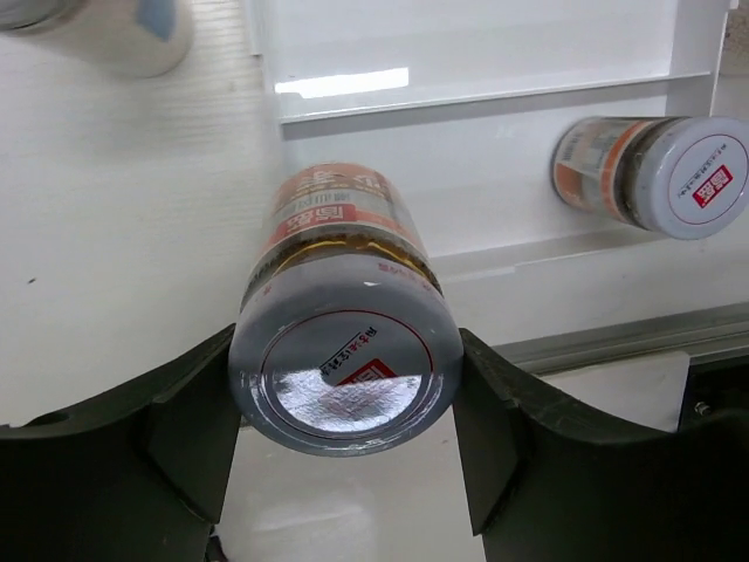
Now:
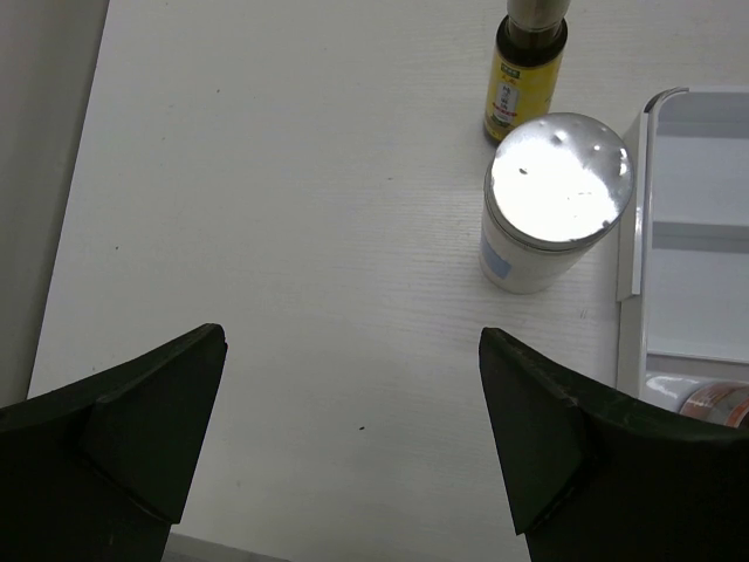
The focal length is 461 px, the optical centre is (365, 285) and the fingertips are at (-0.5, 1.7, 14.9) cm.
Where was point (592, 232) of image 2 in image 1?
out of view
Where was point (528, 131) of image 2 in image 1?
out of view
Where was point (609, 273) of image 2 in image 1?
[247, 28]
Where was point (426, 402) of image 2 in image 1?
[92, 231]
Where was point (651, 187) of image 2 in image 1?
out of view
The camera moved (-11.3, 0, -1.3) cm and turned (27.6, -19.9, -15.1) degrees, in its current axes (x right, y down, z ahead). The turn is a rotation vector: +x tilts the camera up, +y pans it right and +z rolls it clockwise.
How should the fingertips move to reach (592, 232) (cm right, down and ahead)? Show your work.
Same point in image 1: out of view, so can't triangulate
Estimated depth ≈ 18.2 cm
Right of the camera = (x − centre x) × depth ÷ focal length = (592 − 365) × 18.2 ÷ 461 = 9.0 cm
Down from the camera = (y − centre y) × depth ÷ focal length = (232 − 285) × 18.2 ÷ 461 = -2.1 cm
From the fingertips = (right, down, depth) − fingertips = (9.0, -2.1, 18.2) − (-0.5, 1.7, 14.9) = (9.5, -3.8, 3.3) cm
If I closed now, would that point be between the fingertips? no
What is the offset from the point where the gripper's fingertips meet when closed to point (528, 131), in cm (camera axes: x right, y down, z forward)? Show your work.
Same point in image 1: out of view, so can't triangulate
Estimated depth ≈ 19.3 cm
Right of the camera = (x − centre x) × depth ÷ focal length = (528 − 365) × 19.3 ÷ 461 = 6.8 cm
Down from the camera = (y − centre y) × depth ÷ focal length = (131 − 285) × 19.3 ÷ 461 = -6.4 cm
From the fingertips = (right, down, depth) − fingertips = (6.8, -6.4, 19.3) − (-0.5, 1.7, 14.9) = (7.3, -8.1, 4.4) cm
If I closed now, would that point be between the fingertips? no
